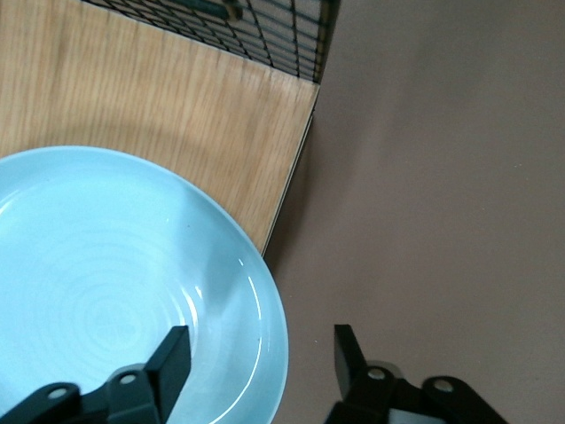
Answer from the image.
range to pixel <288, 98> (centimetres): 15.0
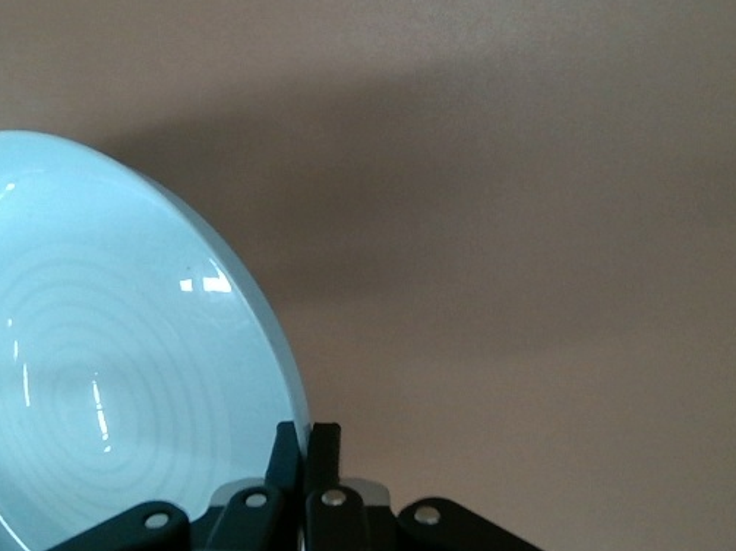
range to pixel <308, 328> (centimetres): 38.3
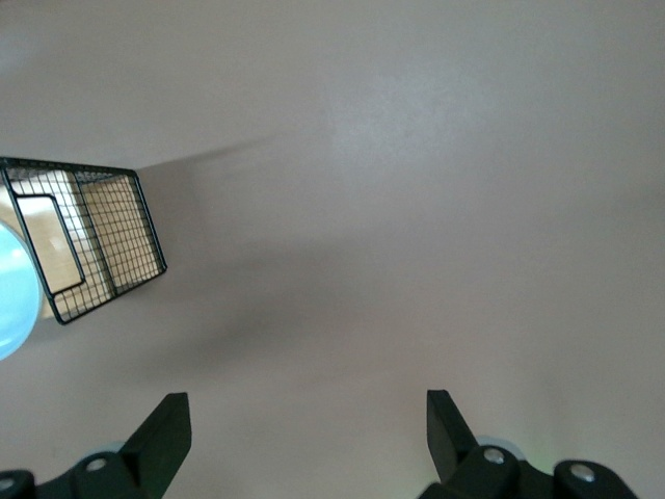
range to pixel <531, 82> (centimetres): 56.7
